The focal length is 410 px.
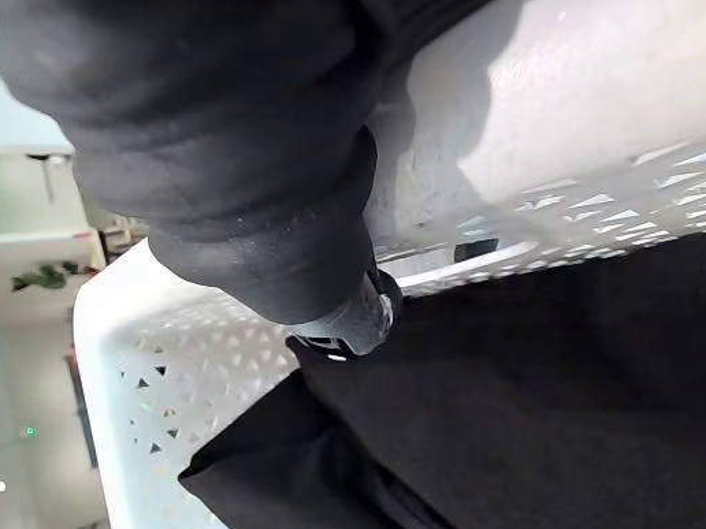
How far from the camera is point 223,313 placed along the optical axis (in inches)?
7.03

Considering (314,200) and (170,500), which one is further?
(170,500)

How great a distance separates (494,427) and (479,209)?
0.117 metres

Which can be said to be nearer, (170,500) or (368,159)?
(368,159)

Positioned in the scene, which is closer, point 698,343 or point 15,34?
point 15,34

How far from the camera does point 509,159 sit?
0.066m

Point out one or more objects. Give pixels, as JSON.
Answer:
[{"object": "black cloth", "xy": [547, 409]}]

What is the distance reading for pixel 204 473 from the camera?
16.6 centimetres

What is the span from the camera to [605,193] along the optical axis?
76mm

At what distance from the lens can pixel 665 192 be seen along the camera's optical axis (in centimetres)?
8.2

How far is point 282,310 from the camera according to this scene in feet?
0.245

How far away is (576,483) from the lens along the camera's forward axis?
144 millimetres

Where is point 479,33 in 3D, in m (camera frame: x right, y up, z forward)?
(0.017, 0.031, 0.059)

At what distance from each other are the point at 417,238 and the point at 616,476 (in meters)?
0.123

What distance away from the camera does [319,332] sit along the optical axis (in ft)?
0.315

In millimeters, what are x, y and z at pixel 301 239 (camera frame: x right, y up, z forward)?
(-8, 4, 63)

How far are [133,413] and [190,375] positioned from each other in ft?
0.097

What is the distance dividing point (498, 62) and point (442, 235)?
1.54 inches
